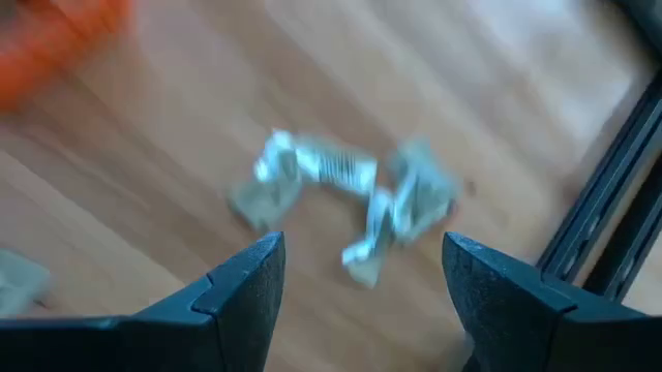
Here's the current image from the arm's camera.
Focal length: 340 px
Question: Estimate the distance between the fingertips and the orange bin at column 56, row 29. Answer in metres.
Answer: 0.209 m.

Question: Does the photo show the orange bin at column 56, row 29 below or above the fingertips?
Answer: Above.

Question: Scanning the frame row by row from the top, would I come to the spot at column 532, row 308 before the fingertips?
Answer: No.

